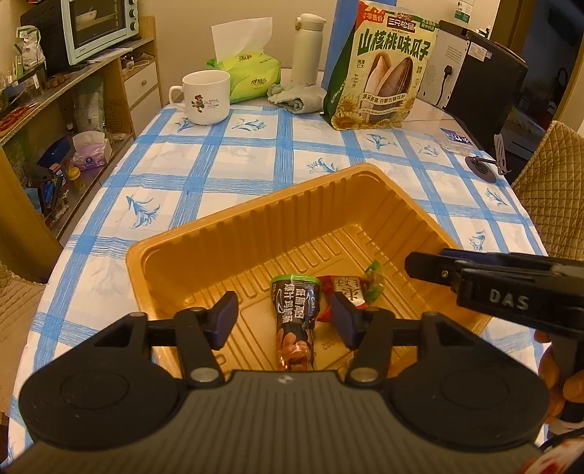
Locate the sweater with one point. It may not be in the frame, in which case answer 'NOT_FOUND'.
NOT_FOUND

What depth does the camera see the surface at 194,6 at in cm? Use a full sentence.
The depth at the surface at 194,6 is 81 centimetres.

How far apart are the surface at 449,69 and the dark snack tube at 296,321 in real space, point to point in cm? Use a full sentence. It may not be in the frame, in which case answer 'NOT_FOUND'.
Taking depth into account, the surface at 449,69 and the dark snack tube at 296,321 are 99 centimetres apart.

